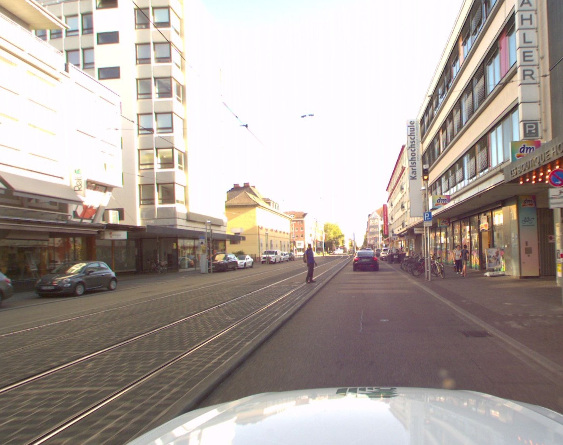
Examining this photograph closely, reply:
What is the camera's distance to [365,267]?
2466cm

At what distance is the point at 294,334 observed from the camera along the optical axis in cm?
690

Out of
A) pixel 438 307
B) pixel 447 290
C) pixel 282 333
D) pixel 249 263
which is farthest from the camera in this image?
pixel 249 263

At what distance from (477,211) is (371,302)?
11526 millimetres

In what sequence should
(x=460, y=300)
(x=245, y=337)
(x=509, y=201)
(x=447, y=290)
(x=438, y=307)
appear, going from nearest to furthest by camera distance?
(x=245, y=337)
(x=438, y=307)
(x=460, y=300)
(x=447, y=290)
(x=509, y=201)

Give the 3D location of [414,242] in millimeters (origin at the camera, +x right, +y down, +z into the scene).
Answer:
(16135, 2349, 43368)

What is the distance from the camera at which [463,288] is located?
41.0 ft

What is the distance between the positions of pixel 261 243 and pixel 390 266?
32.8 m

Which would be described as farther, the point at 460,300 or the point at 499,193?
the point at 499,193

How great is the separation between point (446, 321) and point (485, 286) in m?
6.58

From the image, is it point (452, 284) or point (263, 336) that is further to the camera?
point (452, 284)

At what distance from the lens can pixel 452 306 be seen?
896 cm

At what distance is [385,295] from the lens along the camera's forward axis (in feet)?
38.6

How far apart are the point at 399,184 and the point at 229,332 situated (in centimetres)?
5694

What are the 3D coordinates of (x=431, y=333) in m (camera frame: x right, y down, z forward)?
(2.73, 2.01, 6.33)

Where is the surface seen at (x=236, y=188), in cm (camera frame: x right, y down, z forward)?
(-886, -673, 7878)

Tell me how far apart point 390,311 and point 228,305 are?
470 centimetres

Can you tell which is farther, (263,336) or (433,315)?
(433,315)

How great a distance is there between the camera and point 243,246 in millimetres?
60215

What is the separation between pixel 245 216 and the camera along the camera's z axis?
60.5 metres

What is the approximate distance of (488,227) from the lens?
1705cm

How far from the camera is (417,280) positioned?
1652cm

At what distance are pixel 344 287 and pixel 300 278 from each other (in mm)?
5262
